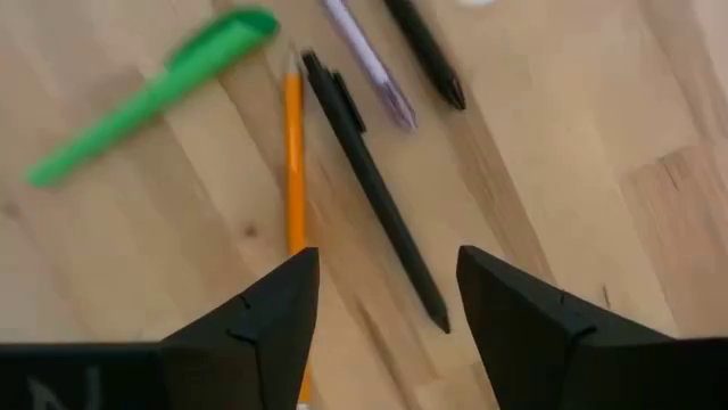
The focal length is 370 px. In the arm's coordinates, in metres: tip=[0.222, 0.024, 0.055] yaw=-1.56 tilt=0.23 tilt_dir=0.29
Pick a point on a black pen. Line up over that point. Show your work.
Black pen: at (375, 195)
Spot straight below the gripper: (394, 227)
Error right in the picture ~ -0.009 m
Error up in the picture ~ 0.015 m
Picture right, in the arm's axes = (cos(yaw), sin(yaw)) = (cos(-1.56), sin(-1.56)) = (0.011, -1.000)
Picture up, in the arm's axes = (-sin(yaw), cos(yaw)) = (1.000, 0.011)
Move = error right * picture right + error up * picture up = -0.009 * (0.011, -1.000) + 0.015 * (1.000, 0.011) = (0.015, 0.009) m
Goal = tip + move = (0.222, 0.024) + (0.015, 0.009) = (0.237, 0.033) m
Length of the move = sqrt(0.015**2 + 0.009**2) = 0.017 m
Lined up before moving (within 0.02 m)? 0.017 < 0.02, so yes
